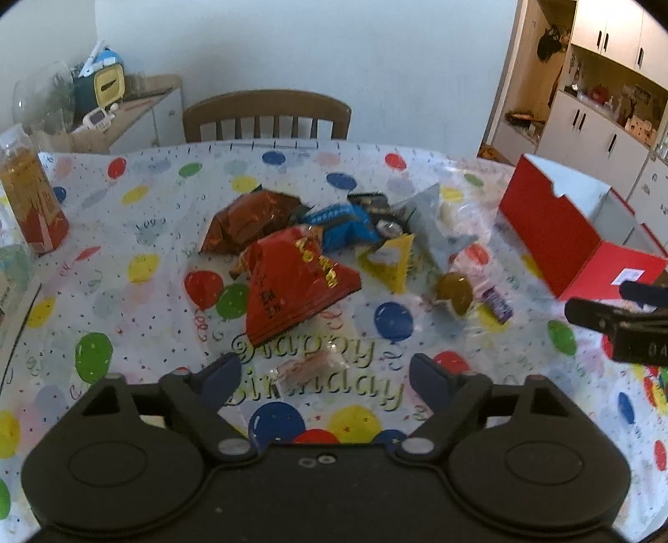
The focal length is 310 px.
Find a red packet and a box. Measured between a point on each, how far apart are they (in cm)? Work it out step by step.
Red packet: pixel (295, 281), depth ≈ 24.4 cm
Box: pixel (583, 236), depth ≈ 27.7 cm
Offset in the image plane ≈ 33.6 cm
Depth offset = 27.7 - 24.4 = 3.3 cm
Distance = sqrt(offset in the image plane^2 + depth offset^2) = sqrt(33.6^2 + 3.3^2) = 33.8 cm
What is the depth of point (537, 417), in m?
0.06
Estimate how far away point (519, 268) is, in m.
0.36
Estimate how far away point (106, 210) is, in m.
0.36
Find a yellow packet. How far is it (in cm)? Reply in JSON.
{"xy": [386, 262], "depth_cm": 30.7}
